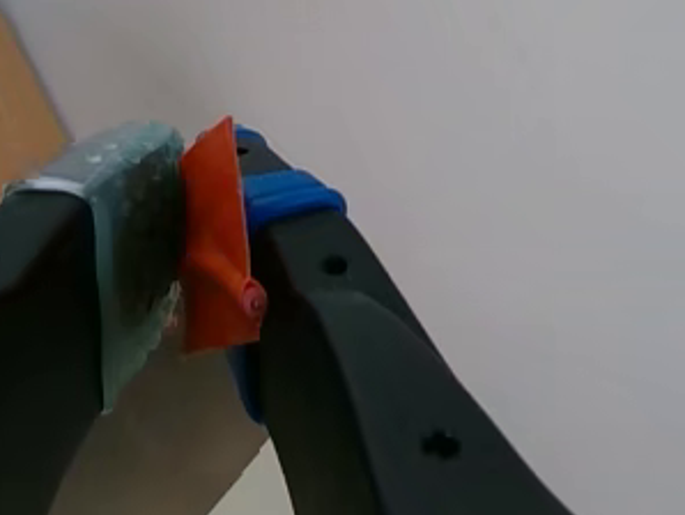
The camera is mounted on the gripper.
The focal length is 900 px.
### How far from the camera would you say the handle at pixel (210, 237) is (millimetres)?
Roughly 110 mm

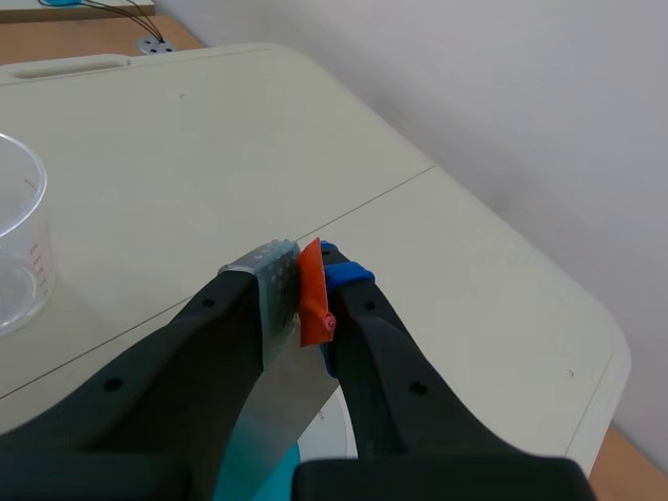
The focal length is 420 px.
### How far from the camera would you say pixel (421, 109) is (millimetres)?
Roughly 599 mm

